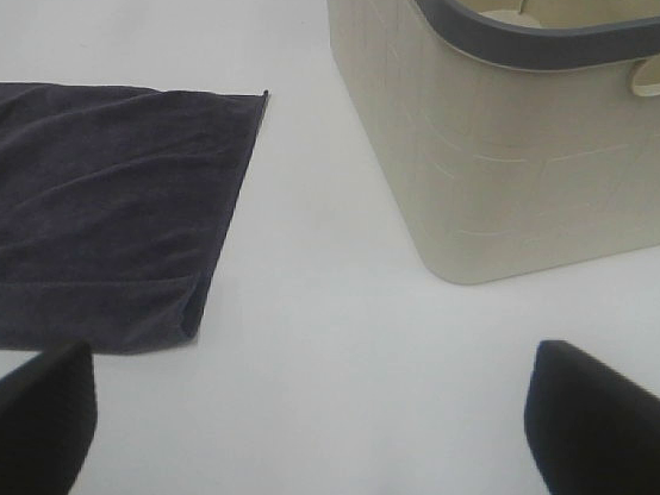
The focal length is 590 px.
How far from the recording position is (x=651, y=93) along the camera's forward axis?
0.280m

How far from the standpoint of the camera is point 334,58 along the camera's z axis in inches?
22.75

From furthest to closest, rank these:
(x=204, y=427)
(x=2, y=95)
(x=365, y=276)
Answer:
(x=2, y=95) → (x=365, y=276) → (x=204, y=427)

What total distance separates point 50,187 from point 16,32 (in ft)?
0.821

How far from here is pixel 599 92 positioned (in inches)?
10.83

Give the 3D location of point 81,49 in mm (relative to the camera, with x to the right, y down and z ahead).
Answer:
(-253, -202, 599)

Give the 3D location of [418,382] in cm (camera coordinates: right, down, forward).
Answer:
(5.5, 8.4, 37.8)

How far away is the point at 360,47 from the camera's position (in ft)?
1.485

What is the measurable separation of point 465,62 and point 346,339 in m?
0.199

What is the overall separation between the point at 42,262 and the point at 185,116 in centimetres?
18.1

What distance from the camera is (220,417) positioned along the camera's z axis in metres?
0.366

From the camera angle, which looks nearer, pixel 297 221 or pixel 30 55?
pixel 297 221

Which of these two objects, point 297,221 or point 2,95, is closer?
point 297,221

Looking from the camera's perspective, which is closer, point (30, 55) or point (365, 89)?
point (365, 89)

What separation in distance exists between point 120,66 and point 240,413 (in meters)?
0.384

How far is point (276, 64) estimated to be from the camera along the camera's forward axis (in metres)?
0.579

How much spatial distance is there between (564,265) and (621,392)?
13.83 inches

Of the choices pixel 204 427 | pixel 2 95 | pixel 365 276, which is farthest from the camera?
pixel 2 95

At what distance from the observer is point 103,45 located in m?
0.601

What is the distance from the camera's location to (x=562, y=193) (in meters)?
0.346

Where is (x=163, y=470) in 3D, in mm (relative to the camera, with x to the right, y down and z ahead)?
(-96, 129, 347)

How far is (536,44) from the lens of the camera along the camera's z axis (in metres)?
0.245

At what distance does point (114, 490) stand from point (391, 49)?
306 mm
